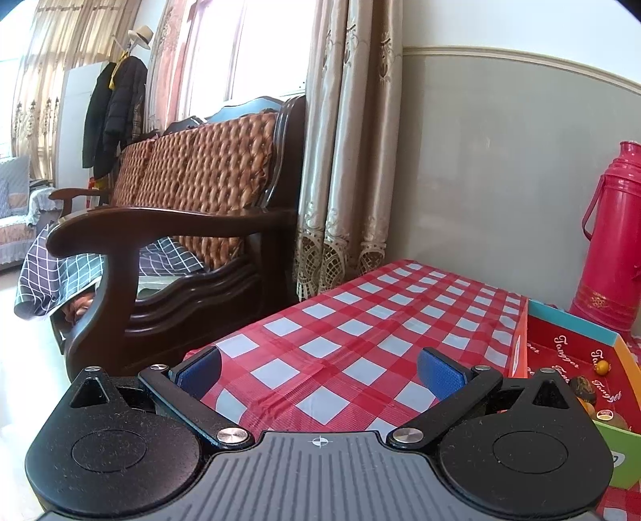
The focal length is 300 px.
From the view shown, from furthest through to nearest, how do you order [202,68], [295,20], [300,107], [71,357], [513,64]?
[202,68]
[295,20]
[300,107]
[513,64]
[71,357]

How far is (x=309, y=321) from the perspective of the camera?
13.71 inches

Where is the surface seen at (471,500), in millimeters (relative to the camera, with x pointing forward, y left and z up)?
(38, -28, -41)

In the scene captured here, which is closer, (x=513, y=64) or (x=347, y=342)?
(x=347, y=342)

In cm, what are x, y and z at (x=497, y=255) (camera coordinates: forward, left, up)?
(56.6, -38.9, 4.6)

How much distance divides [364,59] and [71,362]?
85.5 centimetres

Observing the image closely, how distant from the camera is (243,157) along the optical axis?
77.6cm

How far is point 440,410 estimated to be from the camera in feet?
0.23

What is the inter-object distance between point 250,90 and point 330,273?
0.94 meters

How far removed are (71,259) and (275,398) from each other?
0.78 m

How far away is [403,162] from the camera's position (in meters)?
0.66

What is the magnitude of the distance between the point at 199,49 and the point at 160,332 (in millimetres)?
1600

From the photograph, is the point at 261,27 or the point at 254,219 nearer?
the point at 254,219

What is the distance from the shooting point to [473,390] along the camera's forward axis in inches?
3.04

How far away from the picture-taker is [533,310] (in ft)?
1.07

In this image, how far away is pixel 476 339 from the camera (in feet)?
1.10

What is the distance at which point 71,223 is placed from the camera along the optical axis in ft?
1.09

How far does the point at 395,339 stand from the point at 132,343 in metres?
0.47

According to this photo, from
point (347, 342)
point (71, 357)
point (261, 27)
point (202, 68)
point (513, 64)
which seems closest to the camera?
point (347, 342)

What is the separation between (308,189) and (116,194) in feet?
5.18

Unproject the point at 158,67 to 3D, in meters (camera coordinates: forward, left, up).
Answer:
(1.296, 0.987, 1.283)

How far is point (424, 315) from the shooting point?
395mm

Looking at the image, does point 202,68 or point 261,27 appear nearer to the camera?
point 261,27
